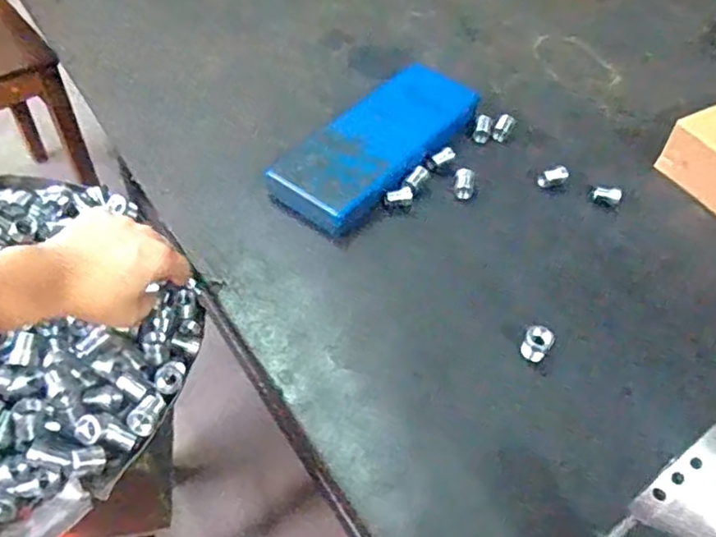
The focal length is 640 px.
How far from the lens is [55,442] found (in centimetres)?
43.7

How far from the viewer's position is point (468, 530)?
0.421 metres

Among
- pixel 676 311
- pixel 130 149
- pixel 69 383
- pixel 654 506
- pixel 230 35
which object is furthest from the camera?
pixel 230 35

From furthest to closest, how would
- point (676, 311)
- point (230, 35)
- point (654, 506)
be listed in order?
point (230, 35) > point (676, 311) > point (654, 506)

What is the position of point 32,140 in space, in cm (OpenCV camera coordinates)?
(-71.0, -27.8, 138.0)

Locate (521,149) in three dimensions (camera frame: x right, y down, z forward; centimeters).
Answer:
(17.0, -12.4, 66.0)

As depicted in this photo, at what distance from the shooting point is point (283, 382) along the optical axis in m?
0.475

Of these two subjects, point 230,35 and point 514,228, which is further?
point 230,35

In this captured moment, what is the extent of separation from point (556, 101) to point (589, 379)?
1.191ft

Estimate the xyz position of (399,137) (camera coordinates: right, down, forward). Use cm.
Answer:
(4.1, -12.8, 62.3)

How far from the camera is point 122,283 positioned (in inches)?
17.24

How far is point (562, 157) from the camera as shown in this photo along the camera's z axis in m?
0.658

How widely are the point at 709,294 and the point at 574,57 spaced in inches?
14.34

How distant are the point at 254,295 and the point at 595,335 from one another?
0.926ft

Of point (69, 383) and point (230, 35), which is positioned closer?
point (69, 383)

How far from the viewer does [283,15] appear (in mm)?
800

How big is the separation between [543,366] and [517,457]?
8.1cm

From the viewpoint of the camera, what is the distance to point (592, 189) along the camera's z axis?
0.624 m

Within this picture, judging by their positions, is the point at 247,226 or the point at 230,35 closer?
the point at 247,226

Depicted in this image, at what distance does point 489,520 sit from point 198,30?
1.996 feet

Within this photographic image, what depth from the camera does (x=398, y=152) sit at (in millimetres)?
612

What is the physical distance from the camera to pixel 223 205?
0.588 metres

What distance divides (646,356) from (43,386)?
46.0 cm
